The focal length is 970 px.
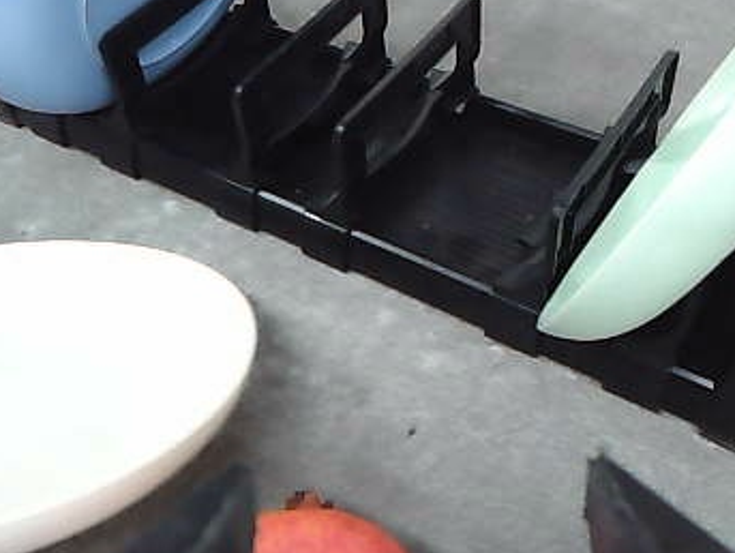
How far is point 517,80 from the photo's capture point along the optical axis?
49.4 cm

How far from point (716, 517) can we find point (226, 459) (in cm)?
17.6

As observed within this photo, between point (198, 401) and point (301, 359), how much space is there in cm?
6.7

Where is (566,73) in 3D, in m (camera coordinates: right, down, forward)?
(0.103, -0.104, 0.493)

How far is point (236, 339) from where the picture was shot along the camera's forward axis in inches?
13.91

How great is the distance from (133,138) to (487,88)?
0.18 metres

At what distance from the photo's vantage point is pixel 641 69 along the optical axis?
48.9 centimetres

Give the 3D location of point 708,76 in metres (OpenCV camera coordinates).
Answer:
(0.172, -0.101, 0.479)

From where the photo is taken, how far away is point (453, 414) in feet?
1.20

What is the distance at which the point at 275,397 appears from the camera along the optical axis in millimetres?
381

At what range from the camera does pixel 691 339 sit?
34.0 cm

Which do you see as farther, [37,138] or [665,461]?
[37,138]

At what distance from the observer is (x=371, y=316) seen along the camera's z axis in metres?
0.40

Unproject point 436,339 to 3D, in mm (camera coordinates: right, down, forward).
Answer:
(28, 26, 390)

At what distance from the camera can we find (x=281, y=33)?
0.51 m

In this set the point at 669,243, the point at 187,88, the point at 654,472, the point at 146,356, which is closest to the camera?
the point at 669,243

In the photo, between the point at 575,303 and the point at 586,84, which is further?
the point at 586,84

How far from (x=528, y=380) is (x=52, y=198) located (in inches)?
9.72

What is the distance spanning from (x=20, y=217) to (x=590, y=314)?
0.963 ft

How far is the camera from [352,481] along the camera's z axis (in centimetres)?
35.3

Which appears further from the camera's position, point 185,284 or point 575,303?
point 185,284

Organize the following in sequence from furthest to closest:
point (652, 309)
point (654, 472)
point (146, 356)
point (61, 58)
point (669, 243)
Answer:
1. point (61, 58)
2. point (146, 356)
3. point (654, 472)
4. point (652, 309)
5. point (669, 243)

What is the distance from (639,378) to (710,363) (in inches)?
1.01
